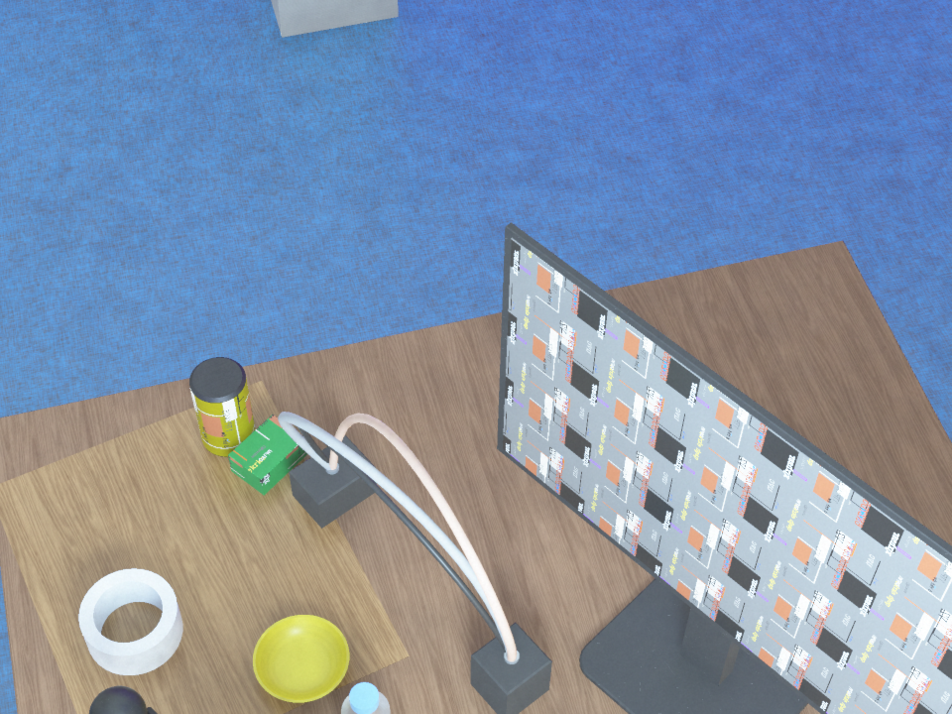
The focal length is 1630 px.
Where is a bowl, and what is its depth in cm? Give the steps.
Pixel: (300, 658)
Edge pixels: (253, 658), (348, 658)
Apparent size = 348 − 253 = 95 px
True size ≈ 10.5 cm
Depth = focal length × true size ÷ apparent size = 1630 × 10.5 ÷ 95 = 180.2 cm
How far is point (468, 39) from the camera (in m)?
3.623
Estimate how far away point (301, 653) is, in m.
1.822
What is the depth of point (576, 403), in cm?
162.6
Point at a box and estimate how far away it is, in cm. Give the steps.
Pixel: (266, 456)
Edge pixels: (248, 437), (283, 476)
Apparent size = √((283 − 248)² + (476 − 437)²) = 52 px
True size ≈ 6.3 cm
Depth = focal length × true size ÷ apparent size = 1630 × 6.3 ÷ 52 = 197.5 cm
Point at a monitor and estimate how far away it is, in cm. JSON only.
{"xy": [714, 521], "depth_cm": 156.5}
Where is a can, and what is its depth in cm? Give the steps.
Pixel: (221, 404)
Edge pixels: (195, 412), (249, 400)
Apparent size = √((249 − 195)² + (412 − 400)²) = 55 px
True size ≈ 6.5 cm
Depth = focal length × true size ÷ apparent size = 1630 × 6.5 ÷ 55 = 192.6 cm
